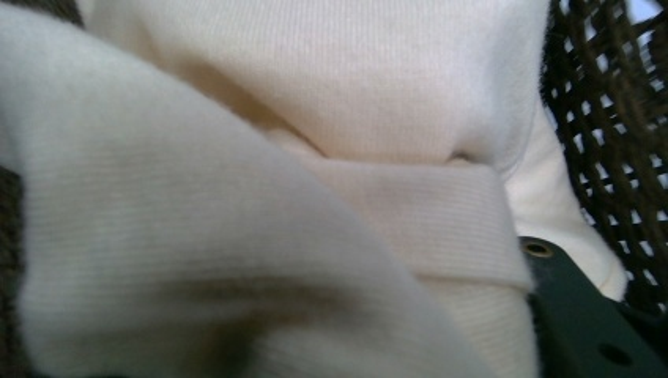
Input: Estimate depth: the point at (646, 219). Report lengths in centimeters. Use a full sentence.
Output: In this image, the depth of the point at (646, 219) is roughly 12.5 cm.
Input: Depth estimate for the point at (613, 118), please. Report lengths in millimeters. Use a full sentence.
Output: From where the picture was taken, the point at (613, 118) is about 128 mm away.
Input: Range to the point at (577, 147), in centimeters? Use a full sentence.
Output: The camera is separated from the point at (577, 147) by 14.4 cm.
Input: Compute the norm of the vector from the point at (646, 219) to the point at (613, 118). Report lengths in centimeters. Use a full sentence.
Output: A straight line from the point at (646, 219) to the point at (613, 118) would be 3.9 cm long.
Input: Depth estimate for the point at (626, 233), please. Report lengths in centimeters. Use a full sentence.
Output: The camera is separated from the point at (626, 233) by 12.9 cm.
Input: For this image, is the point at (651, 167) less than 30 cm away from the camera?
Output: Yes.
